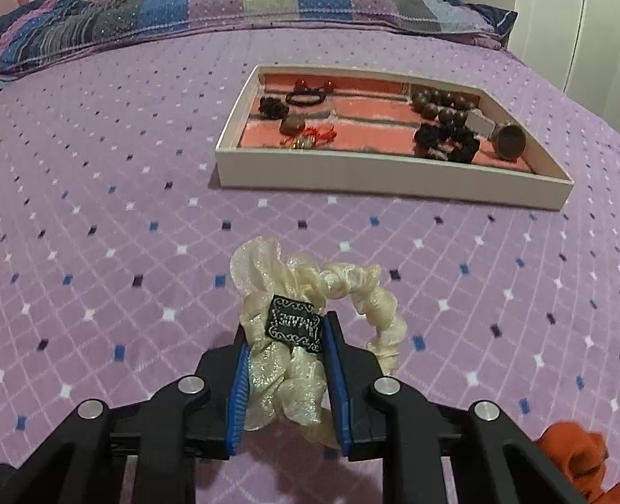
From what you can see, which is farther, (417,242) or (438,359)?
(417,242)

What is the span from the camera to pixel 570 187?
0.794ft

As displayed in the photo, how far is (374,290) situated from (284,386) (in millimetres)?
48

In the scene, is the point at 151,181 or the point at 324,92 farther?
the point at 324,92

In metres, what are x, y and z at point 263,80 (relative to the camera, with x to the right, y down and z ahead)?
(-0.060, -0.231, 0.403)

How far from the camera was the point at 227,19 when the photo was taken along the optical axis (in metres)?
0.764

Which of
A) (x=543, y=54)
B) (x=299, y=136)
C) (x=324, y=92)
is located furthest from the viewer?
(x=543, y=54)

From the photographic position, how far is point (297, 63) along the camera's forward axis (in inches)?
19.87

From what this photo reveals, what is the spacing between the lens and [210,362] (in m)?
0.085

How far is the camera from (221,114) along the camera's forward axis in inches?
13.63

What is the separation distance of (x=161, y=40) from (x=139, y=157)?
73.3 centimetres

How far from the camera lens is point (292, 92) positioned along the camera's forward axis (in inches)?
15.25

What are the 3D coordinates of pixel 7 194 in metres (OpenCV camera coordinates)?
(-0.319, -0.058, 0.239)

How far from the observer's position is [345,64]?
509 mm

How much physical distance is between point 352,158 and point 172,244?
13.9 centimetres

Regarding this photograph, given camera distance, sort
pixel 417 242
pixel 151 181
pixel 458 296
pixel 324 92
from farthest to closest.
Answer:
1. pixel 324 92
2. pixel 151 181
3. pixel 417 242
4. pixel 458 296

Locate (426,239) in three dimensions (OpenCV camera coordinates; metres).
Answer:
(0.082, -0.009, 0.226)

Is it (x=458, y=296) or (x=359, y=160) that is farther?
(x=359, y=160)

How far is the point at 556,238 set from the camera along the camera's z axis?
0.234m

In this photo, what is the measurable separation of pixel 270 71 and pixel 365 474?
1.446 ft

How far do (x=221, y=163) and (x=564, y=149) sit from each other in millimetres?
470

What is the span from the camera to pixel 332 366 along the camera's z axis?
86 mm
